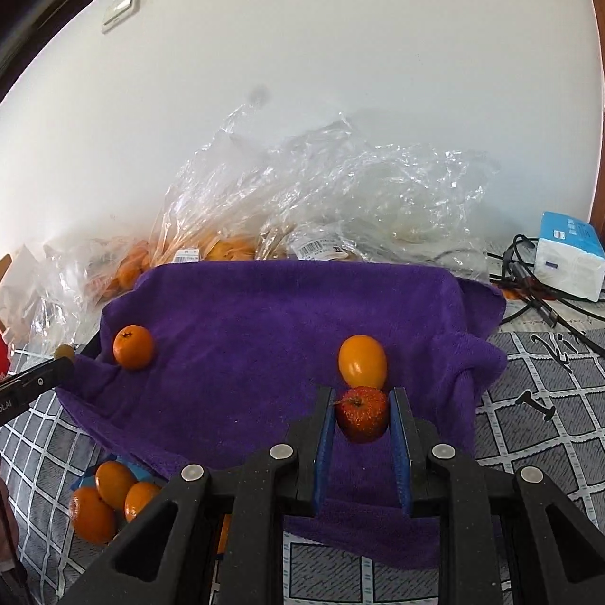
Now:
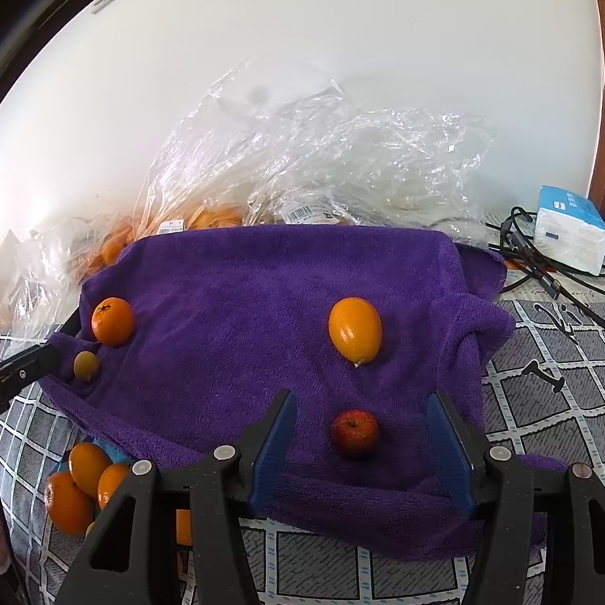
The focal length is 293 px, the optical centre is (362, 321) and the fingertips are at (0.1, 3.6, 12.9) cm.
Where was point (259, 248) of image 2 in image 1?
[273, 282]
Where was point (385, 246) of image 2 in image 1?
[391, 283]
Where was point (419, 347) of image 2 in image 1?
[420, 380]
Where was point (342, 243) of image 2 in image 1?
[351, 280]
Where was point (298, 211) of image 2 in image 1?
[309, 245]
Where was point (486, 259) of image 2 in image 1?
[486, 293]
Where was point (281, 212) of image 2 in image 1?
[293, 247]
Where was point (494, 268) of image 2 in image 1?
[493, 302]
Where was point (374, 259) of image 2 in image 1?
[380, 296]
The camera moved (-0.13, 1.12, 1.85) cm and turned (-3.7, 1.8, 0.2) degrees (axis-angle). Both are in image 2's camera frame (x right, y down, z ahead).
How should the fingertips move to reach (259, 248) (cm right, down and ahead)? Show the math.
In image 1: (273, 282)
Lens distortion: too large to triangulate
Depth ≈ 24.8 cm
Right of the camera ≈ -9.4 cm
Down from the camera ≈ -6.6 cm
Offset = (right, down, depth) - fingertips = (-9.4, -6.6, 24.8) - (0.1, 3.6, 12.9) = (-9.5, -10.2, 11.9) cm
If I closed now, would that point be between the fingertips? no
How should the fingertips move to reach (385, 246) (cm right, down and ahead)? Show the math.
In image 1: (391, 283)
Lens distortion: small
Without the rotation = (391, 283) rotated by (3.7, -1.8, -0.2) degrees = (382, 264)
Shift in y = 264 - 246 = 18 px
Pixels from centre = 264 - 321 = -57 px
Depth = (focal length * move down - pixels from centre * move ahead) / shift = (293 * 1.12 - (-57) * 1.85) / 18 = (328.16 - (-105.45)) / 18 = 433.61 / 18 = 24.1 cm
Right of the camera = (x - centre x) * depth / focal length = (385 - 362) * 24.1 / 293 = 1.9 cm
Down from the camera = (y - centre y) * depth / focal length = (246 - 321) * 24.1 / 293 = -6.2 cm
Offset = (right, down, depth) - fingertips = (1.9, -6.2, 24.1) - (0.1, 3.6, 12.9) = (1.8, -9.8, 11.2) cm
If I closed now, would that point be between the fingertips? no
